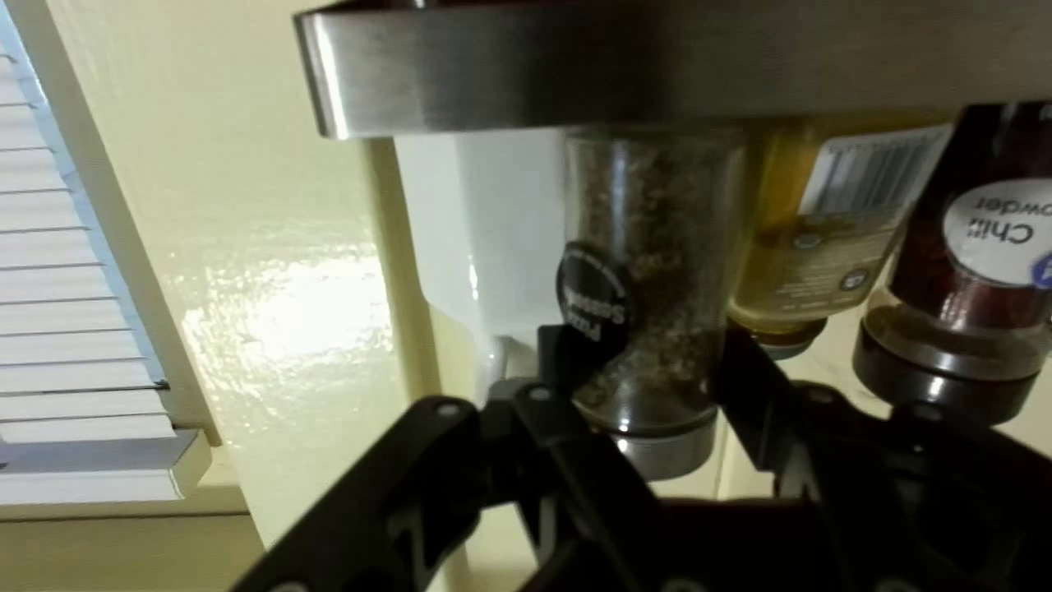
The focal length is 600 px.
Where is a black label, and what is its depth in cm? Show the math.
Pixel: (589, 278)
Edge pixels: (594, 248), (594, 341)
Apparent size = 341 − 248 = 93 px
Actual size ≈ 2.3 cm
Distance = focal length × actual size / apparent size = 600 × 2.3 / 93 = 14.8 cm
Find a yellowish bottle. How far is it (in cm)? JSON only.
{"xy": [845, 163], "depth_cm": 15.0}
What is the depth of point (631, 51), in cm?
12.0
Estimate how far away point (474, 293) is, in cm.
17.8
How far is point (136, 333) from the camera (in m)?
0.349
